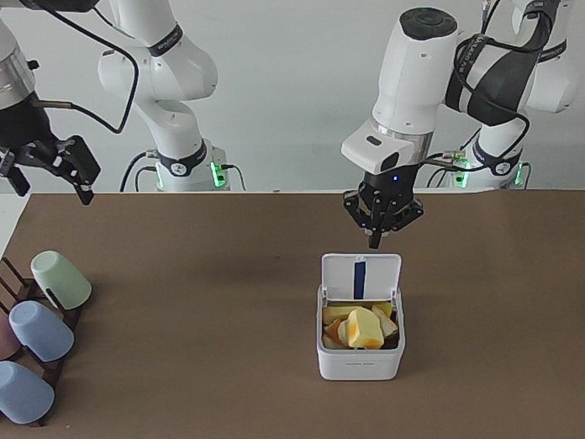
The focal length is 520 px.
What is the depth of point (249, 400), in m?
0.929
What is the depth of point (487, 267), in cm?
112.2
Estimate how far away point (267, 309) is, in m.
1.049
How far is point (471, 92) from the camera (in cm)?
66.6
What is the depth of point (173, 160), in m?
1.270
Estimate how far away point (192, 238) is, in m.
1.159
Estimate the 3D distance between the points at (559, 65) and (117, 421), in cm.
111.0
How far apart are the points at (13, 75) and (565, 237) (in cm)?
105.9
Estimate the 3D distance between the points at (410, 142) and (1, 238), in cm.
97.2
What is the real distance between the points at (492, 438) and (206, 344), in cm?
55.5
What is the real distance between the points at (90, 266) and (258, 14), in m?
0.904
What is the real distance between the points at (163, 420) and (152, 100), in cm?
69.4
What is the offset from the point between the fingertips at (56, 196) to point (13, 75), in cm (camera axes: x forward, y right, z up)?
-16.8, 4.9, 9.7
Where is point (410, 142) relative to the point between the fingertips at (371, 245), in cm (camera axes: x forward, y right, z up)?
-18.3, 4.1, 11.9
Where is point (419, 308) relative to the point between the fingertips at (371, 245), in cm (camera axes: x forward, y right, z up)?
19.8, 10.8, -11.0
